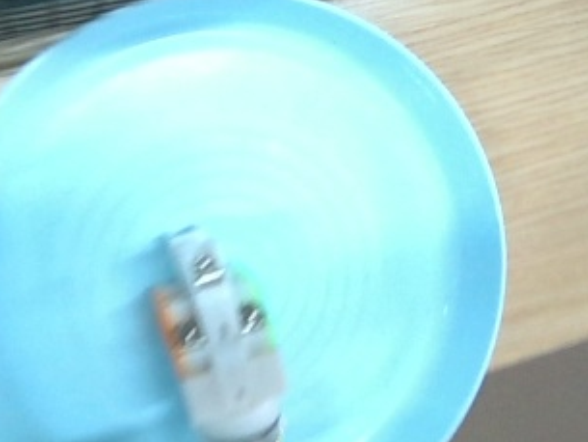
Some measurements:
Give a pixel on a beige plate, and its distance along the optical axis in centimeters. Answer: Not in view
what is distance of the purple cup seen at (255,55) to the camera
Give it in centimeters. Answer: Not in this picture
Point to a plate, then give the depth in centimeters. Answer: (334,174), 25.1 centimeters
